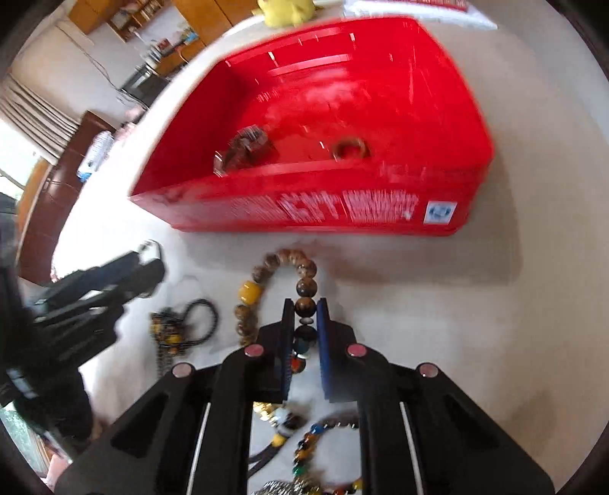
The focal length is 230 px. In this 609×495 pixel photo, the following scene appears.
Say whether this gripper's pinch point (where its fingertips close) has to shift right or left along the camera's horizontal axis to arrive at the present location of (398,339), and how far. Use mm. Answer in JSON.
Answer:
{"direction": "right", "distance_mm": 51}

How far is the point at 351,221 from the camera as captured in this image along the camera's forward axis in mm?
129

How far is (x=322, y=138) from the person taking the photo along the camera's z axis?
185mm

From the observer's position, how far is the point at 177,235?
207 mm

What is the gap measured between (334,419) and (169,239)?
0.710 feet

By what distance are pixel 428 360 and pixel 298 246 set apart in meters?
0.109

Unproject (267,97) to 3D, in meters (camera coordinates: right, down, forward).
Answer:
(-0.047, -0.188, 0.242)

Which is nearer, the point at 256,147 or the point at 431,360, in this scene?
the point at 431,360

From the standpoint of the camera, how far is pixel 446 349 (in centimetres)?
10.4

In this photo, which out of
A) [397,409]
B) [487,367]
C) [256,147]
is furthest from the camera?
[256,147]

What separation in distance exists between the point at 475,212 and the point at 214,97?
297mm

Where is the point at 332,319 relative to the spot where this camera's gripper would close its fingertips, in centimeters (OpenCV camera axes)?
(1.5, 0.5, 0.4)

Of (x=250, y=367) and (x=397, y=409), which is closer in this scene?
(x=397, y=409)

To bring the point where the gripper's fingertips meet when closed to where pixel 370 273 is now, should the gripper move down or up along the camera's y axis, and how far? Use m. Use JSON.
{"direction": "up", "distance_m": 0.022}

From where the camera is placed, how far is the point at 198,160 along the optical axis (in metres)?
0.224

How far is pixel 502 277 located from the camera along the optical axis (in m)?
0.103

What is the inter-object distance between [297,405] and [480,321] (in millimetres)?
120

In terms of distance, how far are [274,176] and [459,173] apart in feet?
0.259

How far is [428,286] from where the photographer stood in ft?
0.395

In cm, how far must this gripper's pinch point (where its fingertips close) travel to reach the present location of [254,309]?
4.3

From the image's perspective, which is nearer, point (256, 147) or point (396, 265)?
point (396, 265)

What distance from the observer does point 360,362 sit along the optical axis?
0.221 feet

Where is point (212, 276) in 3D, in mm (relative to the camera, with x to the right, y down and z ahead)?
(-74, 21, 175)

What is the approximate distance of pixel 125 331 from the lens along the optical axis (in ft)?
0.646

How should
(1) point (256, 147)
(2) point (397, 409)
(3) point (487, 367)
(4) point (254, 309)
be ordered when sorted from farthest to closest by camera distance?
1. (1) point (256, 147)
2. (4) point (254, 309)
3. (3) point (487, 367)
4. (2) point (397, 409)

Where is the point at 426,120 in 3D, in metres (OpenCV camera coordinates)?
(0.102, -0.109, 0.156)

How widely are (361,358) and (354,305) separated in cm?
6.4
